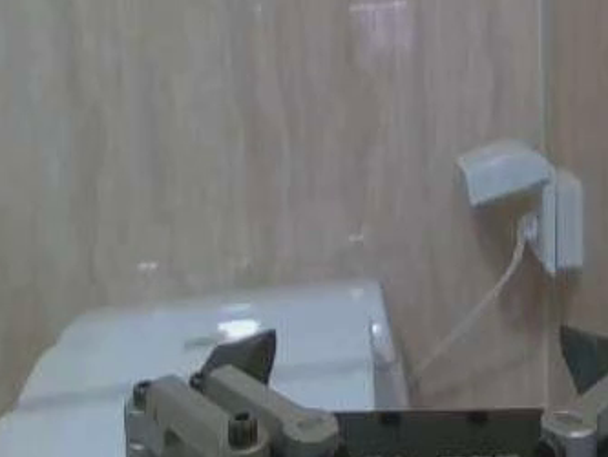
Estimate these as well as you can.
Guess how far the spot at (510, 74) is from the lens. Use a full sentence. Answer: From the lens, the spot at (510, 74) is about 32.5 inches away.
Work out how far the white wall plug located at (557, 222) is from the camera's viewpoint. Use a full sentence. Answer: From the lens, the white wall plug located at (557, 222) is about 29.7 inches away.
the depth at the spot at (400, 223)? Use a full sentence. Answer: The depth of the spot at (400, 223) is 34.2 inches.
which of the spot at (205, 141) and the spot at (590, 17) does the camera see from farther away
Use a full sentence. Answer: Seen from the camera, of the spot at (205, 141) and the spot at (590, 17) the further one is the spot at (205, 141).
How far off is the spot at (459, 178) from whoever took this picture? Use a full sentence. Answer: The spot at (459, 178) sits 33.5 inches from the camera.
